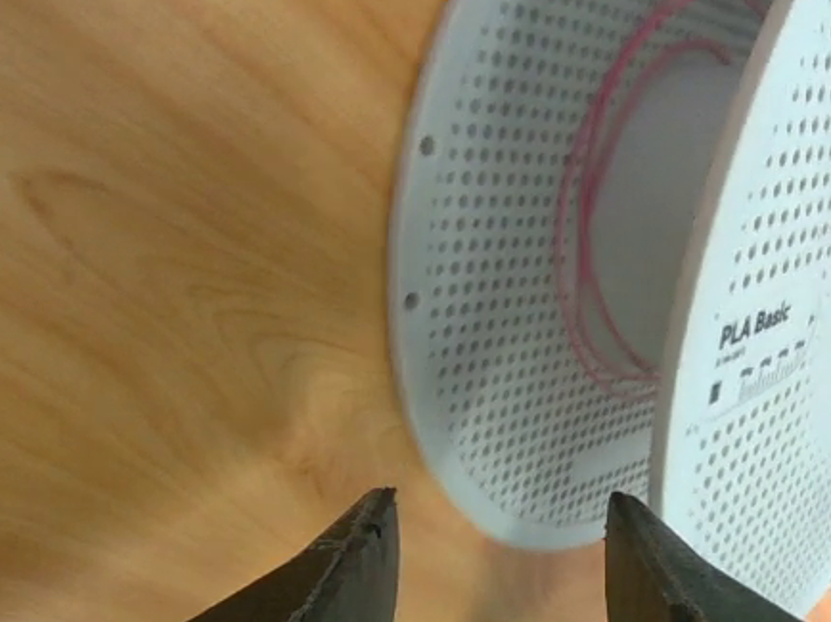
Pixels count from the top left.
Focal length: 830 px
Does the spool @ x=722, y=391 lie on the left-hand or right-hand side of the gripper?
Answer:
right
How much reach is still needed along the approach axis to get level with the spool @ x=722, y=391? [centimeters] Leave out the unit.
Answer:
0.9
